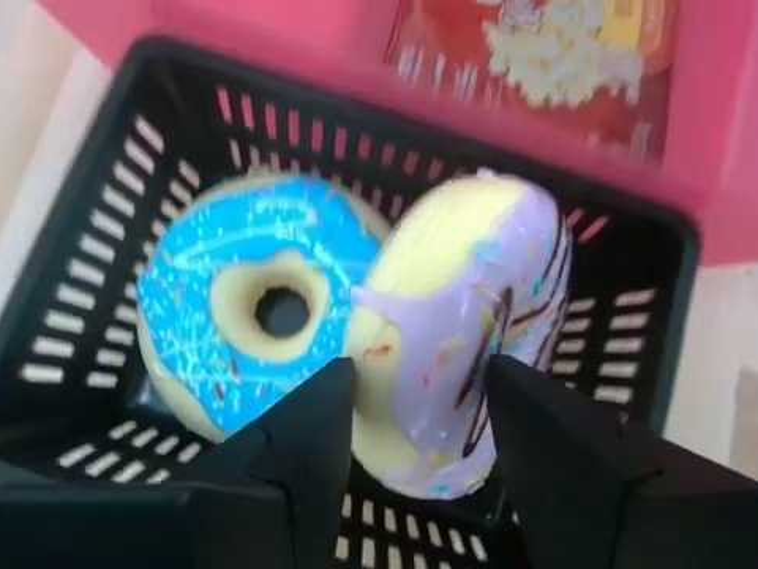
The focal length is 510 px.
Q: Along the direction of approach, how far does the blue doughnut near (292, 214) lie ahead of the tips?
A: It's 0.051 meters.
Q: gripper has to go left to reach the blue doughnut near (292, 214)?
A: yes
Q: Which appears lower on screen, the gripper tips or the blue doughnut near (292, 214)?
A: In the image, the gripper tips appear lower than the blue doughnut near (292, 214).
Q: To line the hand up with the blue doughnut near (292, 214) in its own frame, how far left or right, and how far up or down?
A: The gripper should go 0.035 meters left and 0.025 meters up.
